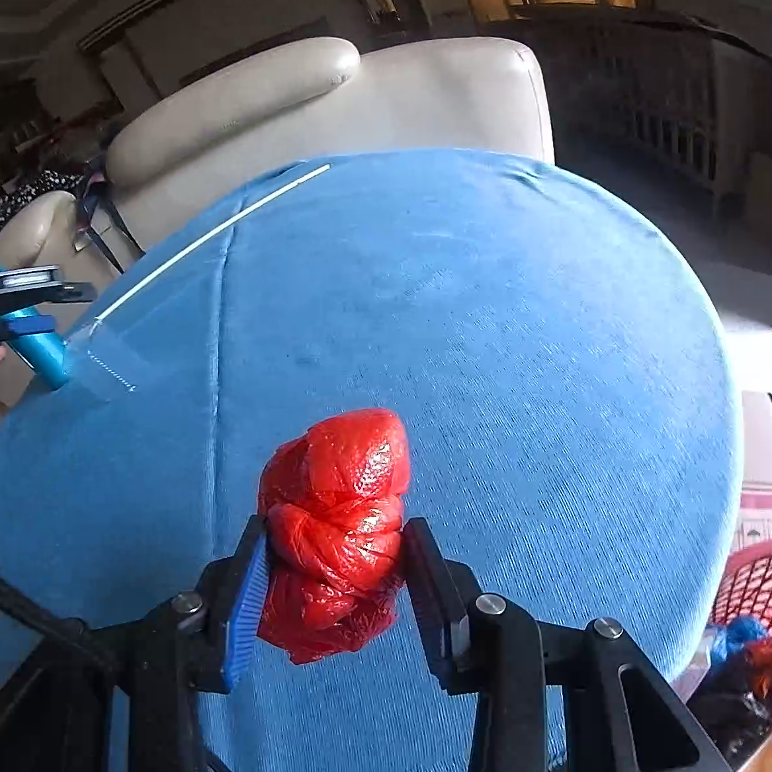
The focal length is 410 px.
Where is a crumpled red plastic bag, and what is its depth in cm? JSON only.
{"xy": [337, 475], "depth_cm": 11.0}
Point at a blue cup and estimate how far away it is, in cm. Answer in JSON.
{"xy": [42, 356], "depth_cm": 44.0}
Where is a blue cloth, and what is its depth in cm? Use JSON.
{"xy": [492, 349], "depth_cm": 24.9}
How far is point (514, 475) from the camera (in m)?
0.193
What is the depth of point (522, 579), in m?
0.161
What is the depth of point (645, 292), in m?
0.226
